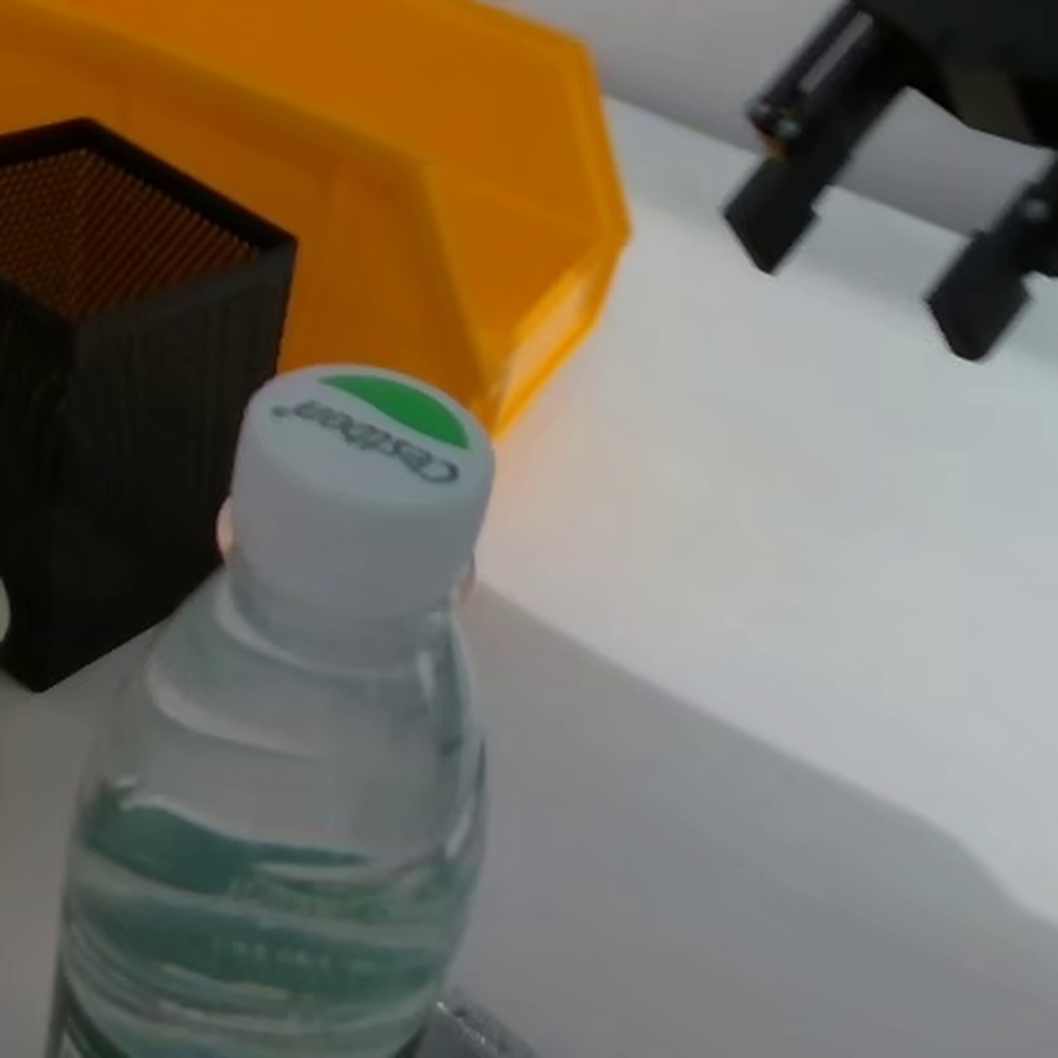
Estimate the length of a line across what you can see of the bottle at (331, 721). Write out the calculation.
Real span ≈ 4.8 cm
Opposite edges: (122, 706), (479, 732)
Span in pixels = √((479 - 122)² + (732 - 706)²) = 358 px
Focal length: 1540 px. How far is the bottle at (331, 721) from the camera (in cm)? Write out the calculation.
Depth = focal length × real span / span in pixels = 1540 × 4.8 / 358 = 20.6 cm
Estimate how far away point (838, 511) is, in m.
0.549
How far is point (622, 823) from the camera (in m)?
0.395
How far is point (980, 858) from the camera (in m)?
0.423
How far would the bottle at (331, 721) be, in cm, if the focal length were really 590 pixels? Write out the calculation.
Depth = focal length × real span / span in pixels = 590 × 4.8 / 358 = 7.9 cm
